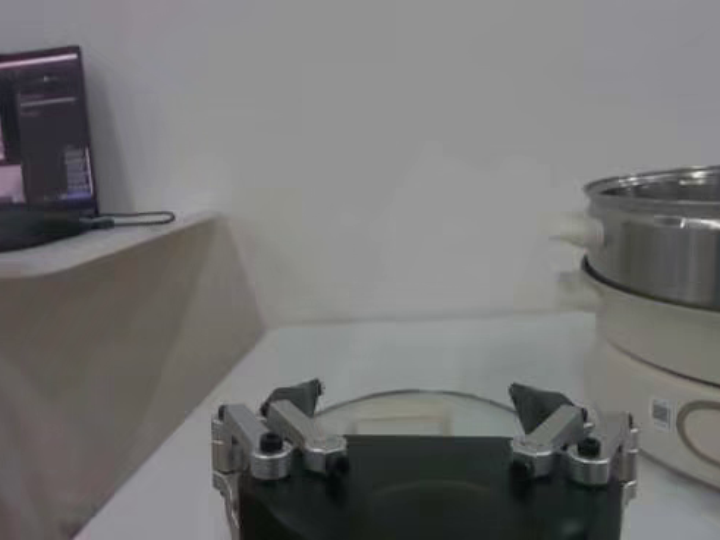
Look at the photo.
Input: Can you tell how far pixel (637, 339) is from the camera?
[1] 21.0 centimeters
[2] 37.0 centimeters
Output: [2] 37.0 centimeters
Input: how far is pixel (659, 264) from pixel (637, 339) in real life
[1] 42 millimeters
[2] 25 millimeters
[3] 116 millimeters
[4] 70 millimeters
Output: [4] 70 millimeters
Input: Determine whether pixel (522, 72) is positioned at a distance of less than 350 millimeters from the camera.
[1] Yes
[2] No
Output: [2] No
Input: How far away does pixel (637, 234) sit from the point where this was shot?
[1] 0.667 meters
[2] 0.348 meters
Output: [2] 0.348 meters
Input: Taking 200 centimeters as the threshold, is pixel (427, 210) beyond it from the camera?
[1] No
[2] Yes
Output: [1] No
